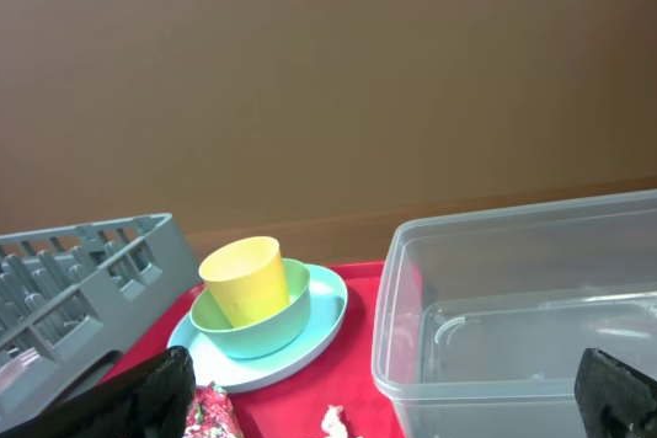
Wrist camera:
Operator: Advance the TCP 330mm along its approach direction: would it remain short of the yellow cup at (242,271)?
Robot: No.
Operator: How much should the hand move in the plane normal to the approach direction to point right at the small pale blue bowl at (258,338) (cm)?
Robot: left: 11.3; down: 17.1
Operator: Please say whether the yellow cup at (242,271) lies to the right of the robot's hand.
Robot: No.
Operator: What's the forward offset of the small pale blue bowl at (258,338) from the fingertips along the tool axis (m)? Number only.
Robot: 0.204
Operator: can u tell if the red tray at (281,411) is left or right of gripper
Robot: left
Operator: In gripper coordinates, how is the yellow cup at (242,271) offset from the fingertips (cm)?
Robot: left: 12.8; down: 11.7; forward: 23.0
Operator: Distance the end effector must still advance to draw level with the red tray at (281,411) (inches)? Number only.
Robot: 6.0
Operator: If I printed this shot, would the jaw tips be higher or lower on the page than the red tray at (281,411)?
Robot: Higher.
